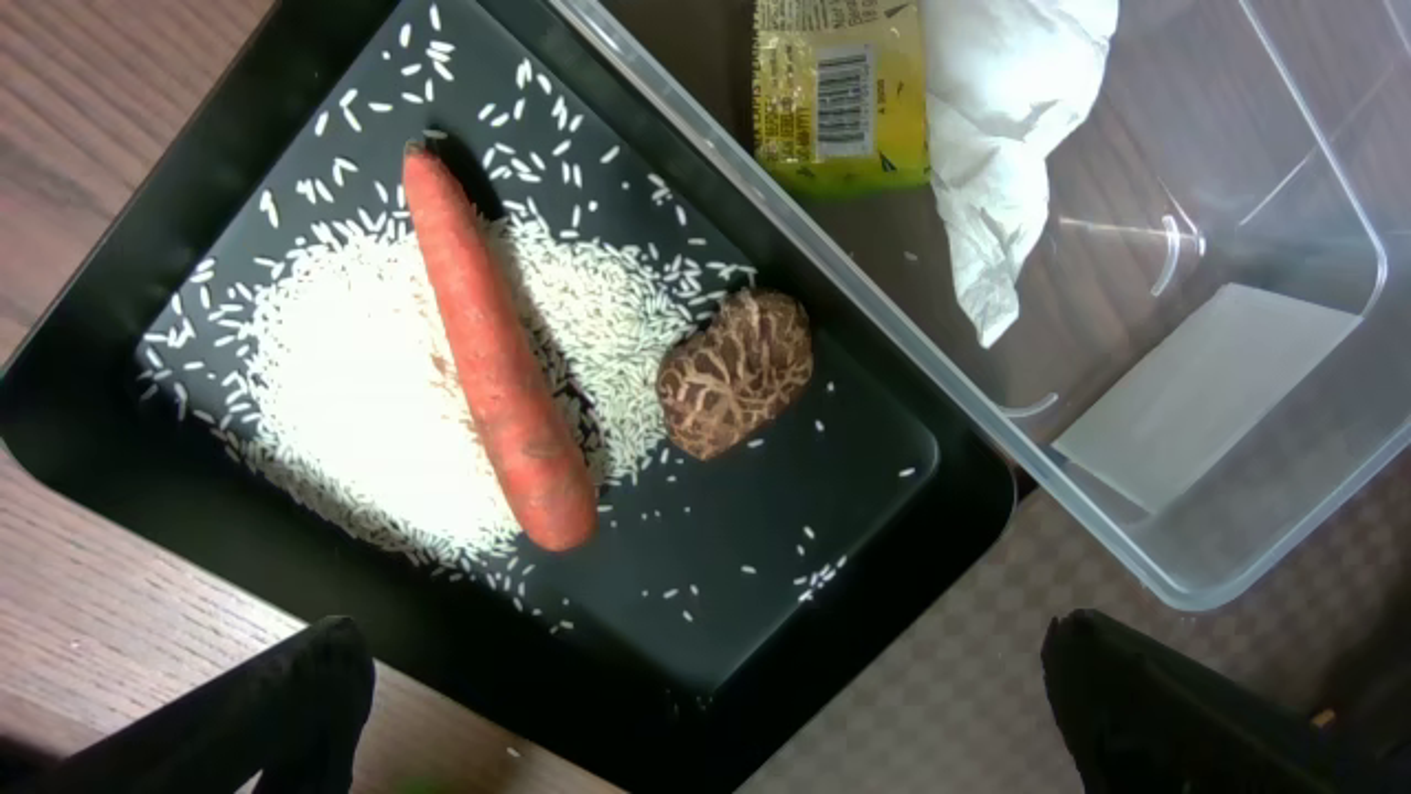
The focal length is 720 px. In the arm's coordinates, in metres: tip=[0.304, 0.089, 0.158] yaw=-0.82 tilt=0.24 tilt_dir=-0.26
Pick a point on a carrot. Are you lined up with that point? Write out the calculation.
Carrot: at (536, 459)
Where the gripper would land: (610, 342)
Offset right in the image ≈ -0.026 m
Offset up in the image ≈ -0.031 m
Image right, in the arm's axes = (cos(yaw), sin(yaw)) = (cos(-0.82), sin(-0.82)) = (0.682, -0.731)
Image up, in the arm's axes = (-sin(yaw), cos(yaw)) = (0.731, 0.682)
Move = offset right × image right + offset up × image up = -0.026 × (0.682, -0.731) + (-0.031) × (0.731, 0.682) = (-0.040, -0.002) m
New position = tip + move = (0.304, 0.089) + (-0.040, -0.002) = (0.264, 0.087) m
Distance to move = √((-0.040)² + (-0.002)²) = 0.040 m
Lined up (within 0.02 m)? 0.040 ≥ 0.02, so no
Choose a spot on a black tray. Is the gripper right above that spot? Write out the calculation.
Black tray: at (664, 698)
Where the gripper would land: (610, 342)
Offset right in the image ≈ 0.018 m
Offset up in the image ≈ -0.161 m
Image right, in the arm's axes = (cos(yaw), sin(yaw)) = (cos(-0.82), sin(-0.82)) = (0.682, -0.731)
Image up, in the arm's axes = (-sin(yaw), cos(yaw)) = (0.731, 0.682)
Move = offset right × image right + offset up × image up = 0.018 × (0.682, -0.731) + (-0.161) × (0.731, 0.682) = (-0.105, -0.123) m
New position = tip + move = (0.304, 0.089) + (-0.105, -0.123) = (0.199, -0.034) m
Distance to move = √((-0.105)² + (-0.123)²) = 0.162 m
Lined up (within 0.02 m)? 0.162 ≥ 0.02, so no
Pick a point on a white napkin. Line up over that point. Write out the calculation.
White napkin: at (1017, 51)
Where the gripper would land: (610, 342)
Offset right in the image ≈ 0.126 m
Offset up in the image ≈ 0.093 m
Image right, in the arm's axes = (cos(yaw), sin(yaw)) = (cos(-0.82), sin(-0.82)) = (0.682, -0.731)
Image up, in the arm's axes = (-sin(yaw), cos(yaw)) = (0.731, 0.682)
Move = offset right × image right + offset up × image up = 0.126 × (0.682, -0.731) + 0.093 × (0.731, 0.682) = (0.154, -0.029) m
New position = tip + move = (0.304, 0.089) + (0.154, -0.029) = (0.458, 0.060) m
Distance to move = √(0.154² + (-0.029)²) = 0.157 m
Lined up before moving (within 0.02 m)? 0.157 ≥ 0.02, so no
